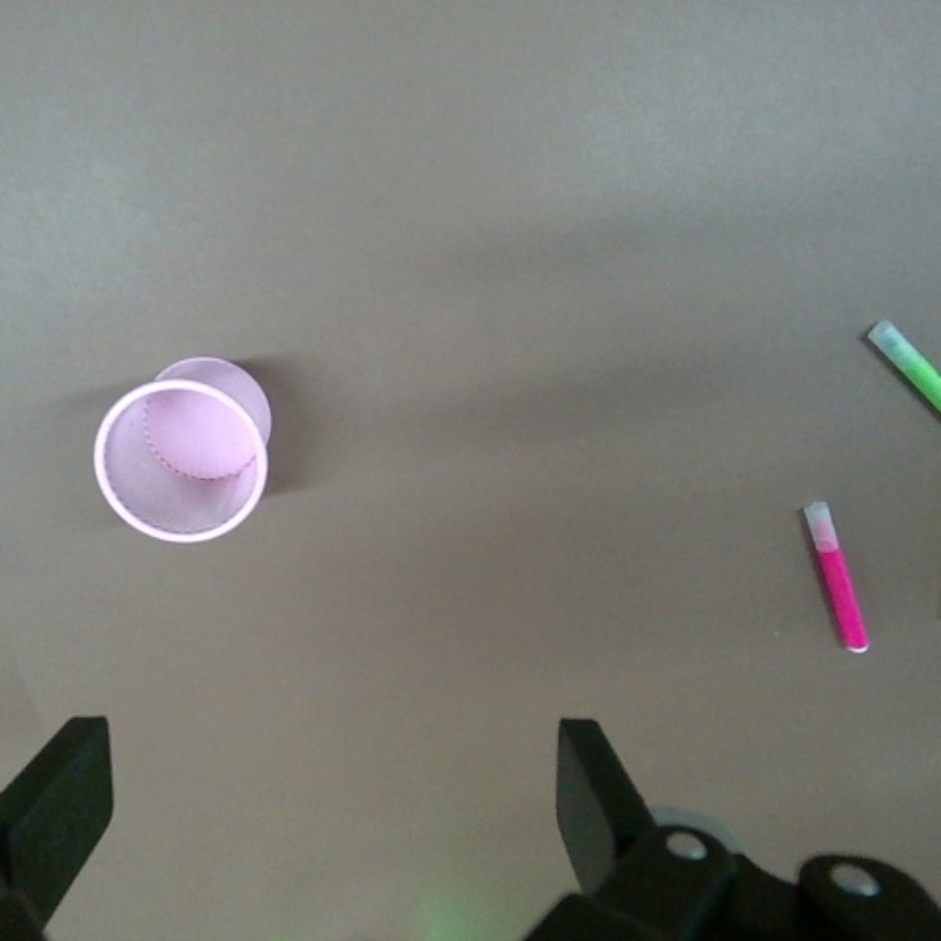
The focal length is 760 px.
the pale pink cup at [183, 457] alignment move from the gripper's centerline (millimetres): 119 left and 47 up
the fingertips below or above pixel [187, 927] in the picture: above
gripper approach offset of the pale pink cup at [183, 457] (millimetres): 335
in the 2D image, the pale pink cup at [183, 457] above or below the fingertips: above
